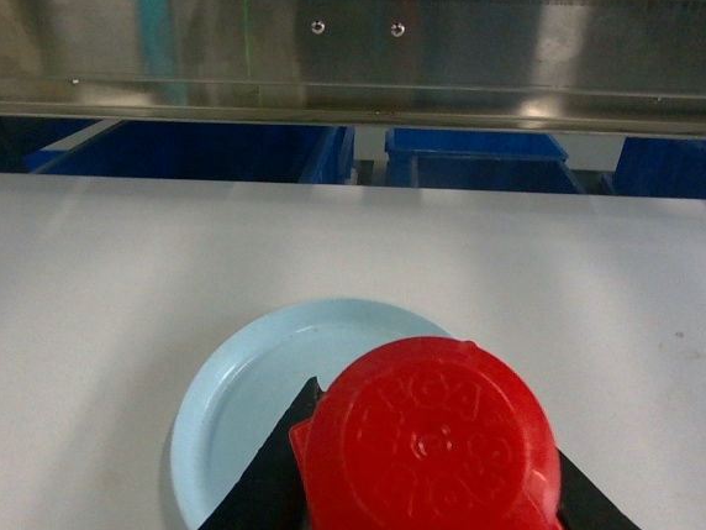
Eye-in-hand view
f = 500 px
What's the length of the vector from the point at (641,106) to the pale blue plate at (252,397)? 36.7 centimeters
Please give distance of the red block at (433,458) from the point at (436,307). 30.8 centimeters
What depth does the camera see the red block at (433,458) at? 6.0 centimeters
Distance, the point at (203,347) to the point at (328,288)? 10.2 centimeters
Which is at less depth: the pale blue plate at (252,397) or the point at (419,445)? The point at (419,445)
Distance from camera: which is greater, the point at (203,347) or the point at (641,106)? The point at (641,106)
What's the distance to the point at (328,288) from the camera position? 37.7 centimeters
